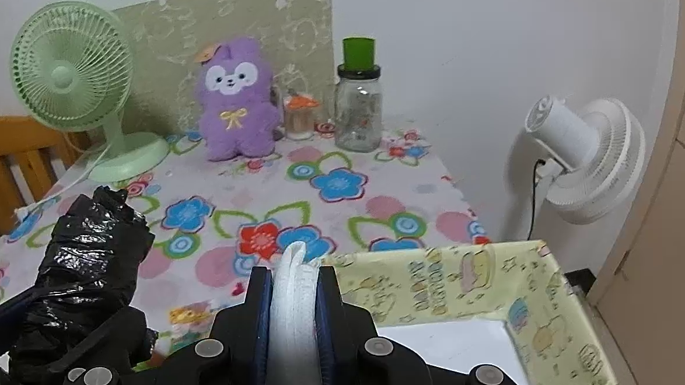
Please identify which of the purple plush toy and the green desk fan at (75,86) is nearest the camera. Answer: green desk fan
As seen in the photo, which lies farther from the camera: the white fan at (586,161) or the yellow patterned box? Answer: white fan
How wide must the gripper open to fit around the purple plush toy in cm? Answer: 12.5
